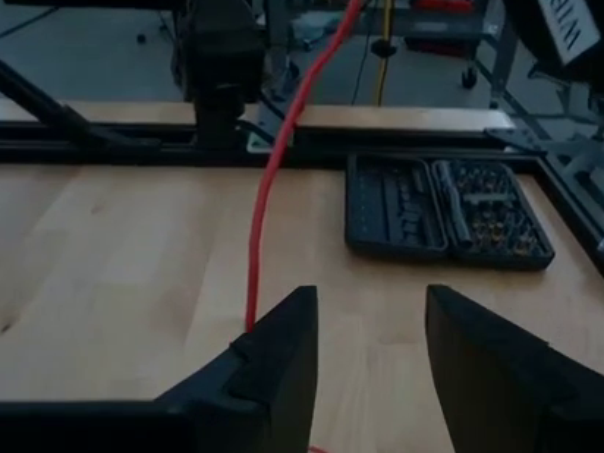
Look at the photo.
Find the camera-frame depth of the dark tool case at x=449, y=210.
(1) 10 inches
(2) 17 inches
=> 2
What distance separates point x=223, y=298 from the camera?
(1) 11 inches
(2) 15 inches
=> 2
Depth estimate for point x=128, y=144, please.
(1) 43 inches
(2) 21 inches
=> 2
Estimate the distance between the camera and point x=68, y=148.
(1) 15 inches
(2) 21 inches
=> 2
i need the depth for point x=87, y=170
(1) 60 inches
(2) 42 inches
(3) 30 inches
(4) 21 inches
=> 4
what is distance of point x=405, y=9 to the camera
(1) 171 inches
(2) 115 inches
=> 2
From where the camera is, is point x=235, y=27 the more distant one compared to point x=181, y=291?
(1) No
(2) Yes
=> 2
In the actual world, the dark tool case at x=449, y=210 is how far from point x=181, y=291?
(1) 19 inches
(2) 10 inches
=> 2
